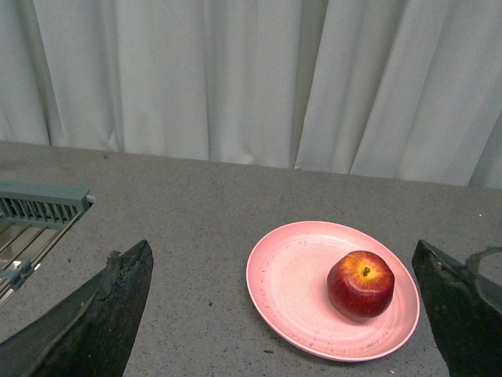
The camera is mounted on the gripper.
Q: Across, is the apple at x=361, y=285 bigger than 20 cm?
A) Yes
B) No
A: B
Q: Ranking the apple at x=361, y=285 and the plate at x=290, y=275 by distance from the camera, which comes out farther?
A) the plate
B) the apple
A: A
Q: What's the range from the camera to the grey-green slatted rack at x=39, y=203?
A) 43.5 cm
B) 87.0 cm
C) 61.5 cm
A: C
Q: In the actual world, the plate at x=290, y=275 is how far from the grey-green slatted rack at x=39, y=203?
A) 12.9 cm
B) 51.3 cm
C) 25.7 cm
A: B
